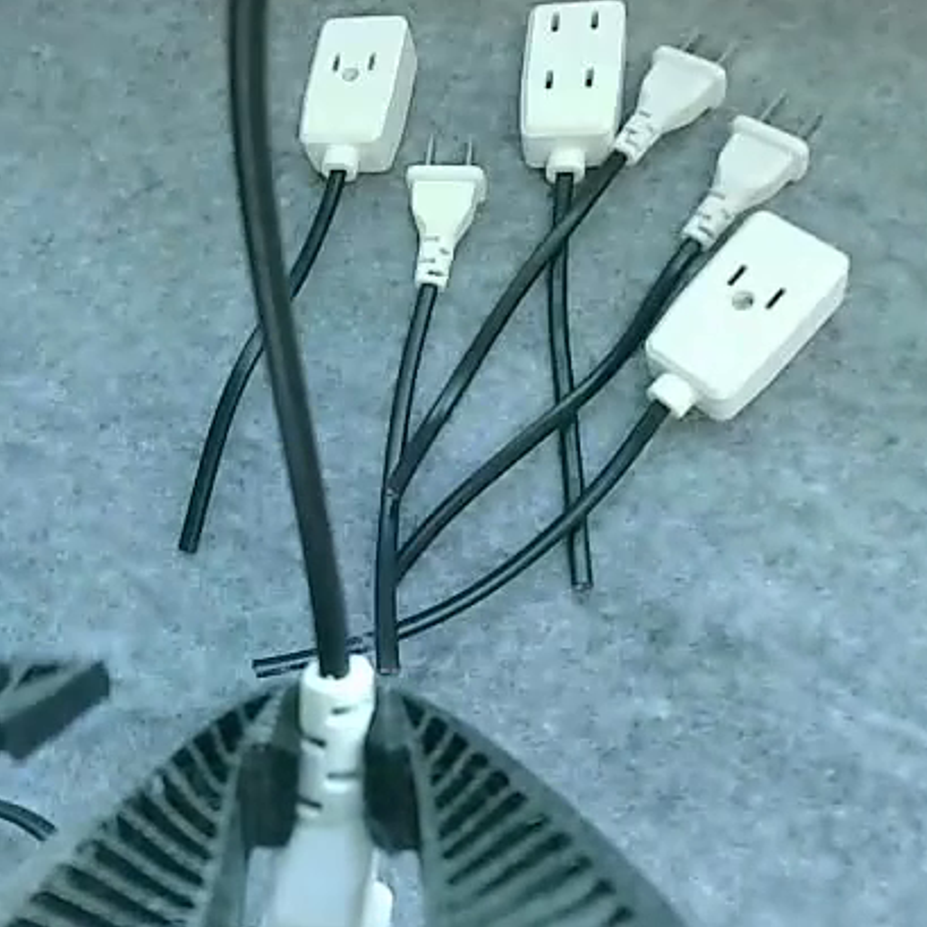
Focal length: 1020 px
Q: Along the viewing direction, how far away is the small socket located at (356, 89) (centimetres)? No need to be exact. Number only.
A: 32
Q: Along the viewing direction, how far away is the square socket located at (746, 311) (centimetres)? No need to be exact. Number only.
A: 26
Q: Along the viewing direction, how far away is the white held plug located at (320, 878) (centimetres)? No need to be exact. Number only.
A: 12
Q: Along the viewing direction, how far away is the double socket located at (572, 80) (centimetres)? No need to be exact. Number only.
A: 30
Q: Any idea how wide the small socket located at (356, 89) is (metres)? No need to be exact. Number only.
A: 0.03
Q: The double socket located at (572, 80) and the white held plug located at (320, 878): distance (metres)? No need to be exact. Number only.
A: 0.25
